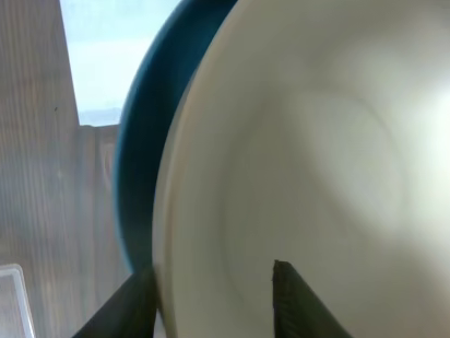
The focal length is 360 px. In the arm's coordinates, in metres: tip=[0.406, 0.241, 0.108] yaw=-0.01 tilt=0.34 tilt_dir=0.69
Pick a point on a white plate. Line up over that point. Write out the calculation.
White plate: at (357, 166)
Where the gripper would land: (153, 174)
Gap right in the image: about 0.100 m
Gap up in the image: about 0.010 m
Image right, in the arm's axes = (cos(yaw), sin(yaw)) = (cos(-0.01), sin(-0.01)) = (1.000, -0.010)
Image up, in the arm's axes = (-sin(yaw), cos(yaw)) = (0.010, 1.000)
Move = gap right * image right + gap up * image up = 0.100 * (1.000, -0.010) + 0.010 * (0.010, 1.000) = (0.100, 0.009) m
New position = tip + move = (0.406, 0.241) + (0.100, 0.009) = (0.506, 0.250) m
Distance to move = sqrt(0.100^2 + 0.009^2) = 0.100 m
Lined up already (within 0.02 m)? 0.100 >= 0.02, so no
